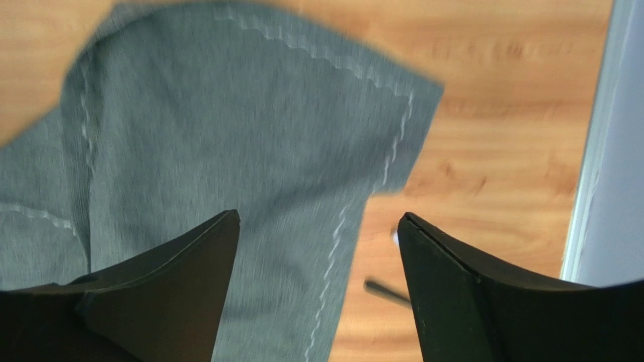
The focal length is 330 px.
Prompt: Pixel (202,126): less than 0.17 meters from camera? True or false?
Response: false

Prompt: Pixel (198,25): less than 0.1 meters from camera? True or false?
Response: false

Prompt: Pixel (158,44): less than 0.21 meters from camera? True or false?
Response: false

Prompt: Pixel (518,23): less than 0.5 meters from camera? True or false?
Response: true

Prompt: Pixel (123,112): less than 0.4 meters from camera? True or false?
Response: true

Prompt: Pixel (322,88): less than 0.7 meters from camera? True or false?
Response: true

